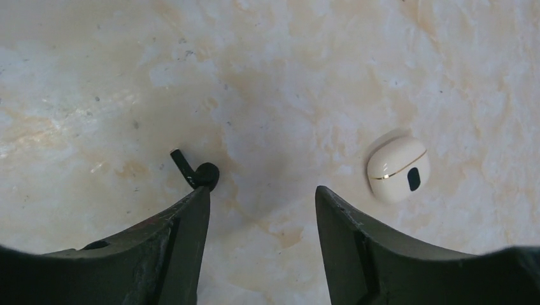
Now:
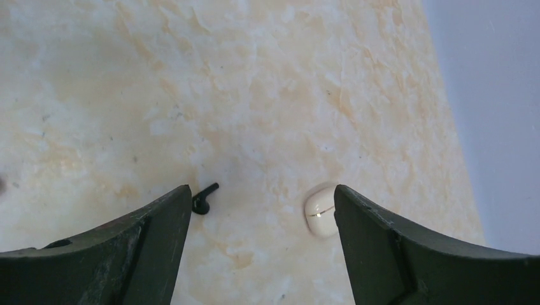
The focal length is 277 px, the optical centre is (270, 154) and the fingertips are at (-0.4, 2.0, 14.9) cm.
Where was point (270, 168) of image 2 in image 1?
[320, 118]
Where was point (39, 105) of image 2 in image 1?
out of view
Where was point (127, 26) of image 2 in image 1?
out of view
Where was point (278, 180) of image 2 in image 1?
[332, 134]
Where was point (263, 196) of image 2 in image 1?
[313, 156]
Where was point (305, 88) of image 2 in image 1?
out of view
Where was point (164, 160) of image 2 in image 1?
[176, 121]
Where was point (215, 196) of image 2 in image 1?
[249, 163]
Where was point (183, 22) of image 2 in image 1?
out of view
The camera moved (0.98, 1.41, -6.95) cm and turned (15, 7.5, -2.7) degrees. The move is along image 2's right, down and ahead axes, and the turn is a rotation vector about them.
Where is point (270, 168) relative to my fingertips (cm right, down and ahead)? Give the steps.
Match in image 1: (320, 118)
Lens distortion: small
Corrected for the turn = (320, 118) rotated by (-15, -7.5, 2.7) degrees = (283, 193)
Disparity in y = 193 − 168 = 25 px
Pixels from centre = 193 − 154 = 39 px
Depth = (focal length × move down − pixels from centre × move ahead) ÷ disparity = (277 × 1.41 − 39 × (-6.95)) ÷ 25 = (390.57 − (-271.05)) ÷ 25 = 661.62 ÷ 25 = 26.5 cm
Right of the camera = (x − centre x) × depth ÷ focal length = (270 − 270) × 26.5 ÷ 277 = 0.0 cm
Down from the camera = (y − centre y) × depth ÷ focal length = (168 − 154) × 26.5 ÷ 277 = 1.3 cm
From the fingertips = (right, down, depth) − fingertips = (0.0, 1.3, 26.5) − (-0.4, 2.0, 14.9) = (0.4, -0.7, 11.6) cm
Between the fingers? no
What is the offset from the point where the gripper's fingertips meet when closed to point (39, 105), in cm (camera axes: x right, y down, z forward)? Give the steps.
Match in image 1: out of view, so can't triangulate
Depth by eye ≈ 18.2 cm
Right of the camera ≈ -15.5 cm
Down from the camera ≈ -3.3 cm
From the fingertips = (right, down, depth) − fingertips = (-15.5, -3.3, 18.2) − (-0.4, 2.0, 14.9) = (-15.1, -5.3, 3.3) cm
Between the fingers? no
